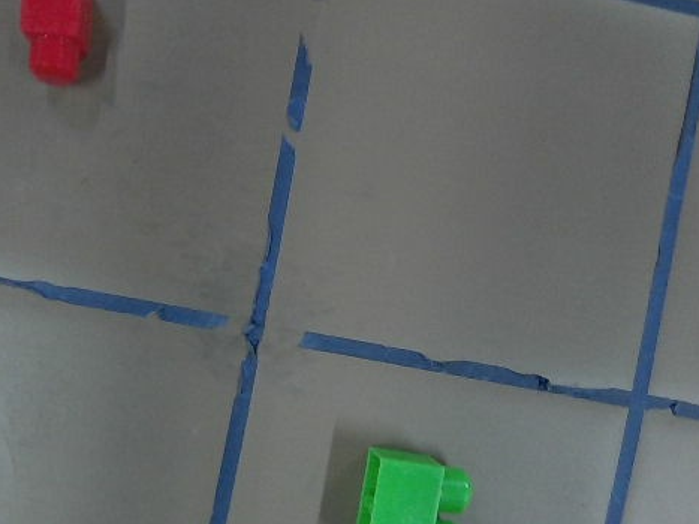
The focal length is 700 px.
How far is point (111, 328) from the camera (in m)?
0.408
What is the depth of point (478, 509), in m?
0.424
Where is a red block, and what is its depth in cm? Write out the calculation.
Position in the image: (56, 0)
Endpoints: (23, 29), (90, 29)
Span in the image = 90 - 23 = 67 px
Physical span ≈ 3.5 cm
Distance = focal length · physical span / span in the image = 700 · 3.5 / 67 = 36.6 cm
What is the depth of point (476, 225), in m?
0.414
